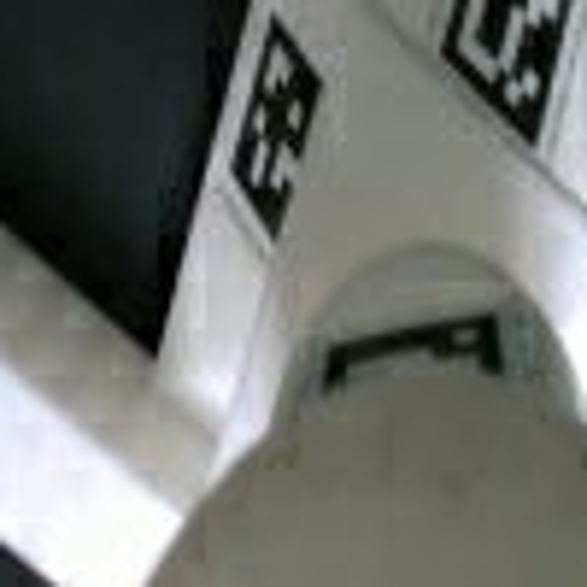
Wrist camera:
Input: Which is nearer to us in this shot, pixel (519, 173) or pixel (49, 255)?
Output: Between pixel (49, 255) and pixel (519, 173), the nearer to the camera turns out to be pixel (519, 173).
Input: Based on this photo, what's the distance between pixel (284, 20) and pixel (26, 143)? Roughly is fine.
Output: Pixel (284, 20) and pixel (26, 143) are 61 mm apart.
Input: What's the distance from my viewpoint to pixel (26, 143)? Roughly is fine.
Output: The estimated depth of pixel (26, 143) from the camera is 201 mm.
Input: Determine whether pixel (343, 120) is positioned farther from the camera than pixel (284, 20).
Output: no
Input: Is the camera more than 80 mm away from pixel (243, 96)?
Output: yes
Input: how far away is pixel (102, 184) from the camera in this shot
Roughly is fine.
Output: Seen from the camera, pixel (102, 184) lies at a depth of 201 mm.
